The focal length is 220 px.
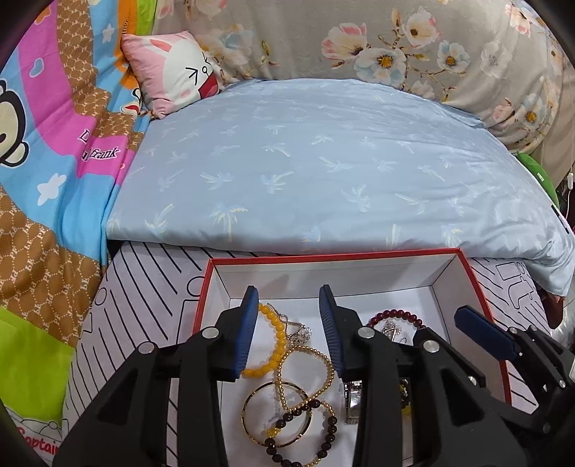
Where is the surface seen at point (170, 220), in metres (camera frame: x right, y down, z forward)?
(-0.137, -0.016, 0.232)

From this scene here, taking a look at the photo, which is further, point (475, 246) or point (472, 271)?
point (475, 246)

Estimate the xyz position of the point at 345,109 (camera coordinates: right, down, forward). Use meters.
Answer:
(0.159, -0.345, 0.529)

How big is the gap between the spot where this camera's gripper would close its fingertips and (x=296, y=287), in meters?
0.062

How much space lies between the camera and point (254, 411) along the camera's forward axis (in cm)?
13.3

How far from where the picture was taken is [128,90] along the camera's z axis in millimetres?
418

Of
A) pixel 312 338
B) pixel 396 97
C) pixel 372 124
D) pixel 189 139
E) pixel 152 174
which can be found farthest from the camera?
pixel 396 97

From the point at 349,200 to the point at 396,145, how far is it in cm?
23.1

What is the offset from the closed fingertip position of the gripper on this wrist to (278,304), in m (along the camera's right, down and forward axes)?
(-0.009, 0.032, 0.072)

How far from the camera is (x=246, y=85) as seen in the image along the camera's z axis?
69.4cm

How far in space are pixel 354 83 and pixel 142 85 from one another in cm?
76.2

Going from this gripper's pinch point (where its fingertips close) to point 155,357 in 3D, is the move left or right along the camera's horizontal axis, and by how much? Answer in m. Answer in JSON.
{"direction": "left", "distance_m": 0.047}

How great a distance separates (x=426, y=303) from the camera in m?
0.195

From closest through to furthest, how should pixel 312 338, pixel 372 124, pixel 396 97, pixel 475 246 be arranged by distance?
1. pixel 312 338
2. pixel 475 246
3. pixel 372 124
4. pixel 396 97

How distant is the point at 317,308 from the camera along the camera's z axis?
19.9 centimetres

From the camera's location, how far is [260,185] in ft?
0.892

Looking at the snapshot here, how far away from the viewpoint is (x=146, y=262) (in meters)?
0.233

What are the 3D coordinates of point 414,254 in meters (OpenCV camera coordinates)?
(0.109, 0.018, 0.167)

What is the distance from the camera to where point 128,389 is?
45 mm

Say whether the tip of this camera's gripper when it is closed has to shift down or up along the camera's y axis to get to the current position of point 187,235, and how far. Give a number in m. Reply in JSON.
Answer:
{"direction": "up", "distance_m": 0.033}

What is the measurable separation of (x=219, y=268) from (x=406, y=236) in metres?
0.189

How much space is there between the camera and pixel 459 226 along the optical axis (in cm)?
22.2

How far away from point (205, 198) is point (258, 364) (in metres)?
0.195

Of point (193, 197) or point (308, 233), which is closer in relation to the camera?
point (308, 233)

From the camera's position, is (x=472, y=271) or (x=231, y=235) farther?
(x=231, y=235)

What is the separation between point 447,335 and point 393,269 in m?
0.104

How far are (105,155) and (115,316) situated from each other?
0.302 meters
